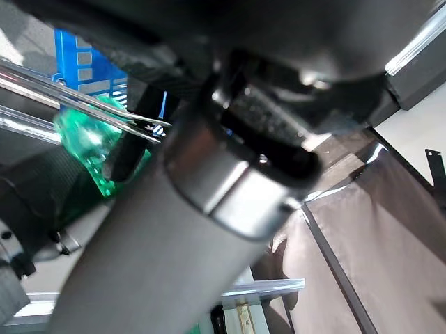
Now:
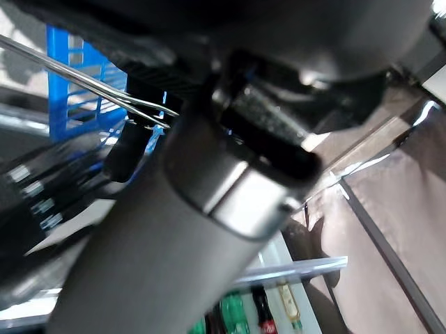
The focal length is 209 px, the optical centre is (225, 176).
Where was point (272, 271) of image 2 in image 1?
[233, 289]
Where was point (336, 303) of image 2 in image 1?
[293, 327]
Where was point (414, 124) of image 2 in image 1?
[367, 162]
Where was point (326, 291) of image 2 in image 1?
[284, 313]
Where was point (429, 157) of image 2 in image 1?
[379, 192]
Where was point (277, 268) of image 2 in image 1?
[238, 287]
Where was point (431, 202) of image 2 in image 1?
[379, 232]
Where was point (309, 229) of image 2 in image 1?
[273, 251]
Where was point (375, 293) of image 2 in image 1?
[329, 316]
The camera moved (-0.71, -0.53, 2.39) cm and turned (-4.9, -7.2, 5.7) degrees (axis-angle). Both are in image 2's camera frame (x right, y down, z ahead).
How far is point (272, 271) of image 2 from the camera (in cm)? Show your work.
In image 1: (233, 289)
Lens distortion: small
Without the rotation = (233, 289) rotated by (4.9, 7.2, -5.7) degrees = (269, 266)
Shift in y = 266 - 271 = -5 px, too small to triangulate
Depth ≈ 62.9 cm
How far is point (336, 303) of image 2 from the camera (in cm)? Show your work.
In image 1: (293, 327)
Lens distortion: small
Without the rotation = (293, 327) rotated by (4.9, 7.2, -5.7) degrees = (333, 300)
Shift in x = 333 - 336 = -3 px, too small to triangulate
Depth ≈ 103.0 cm
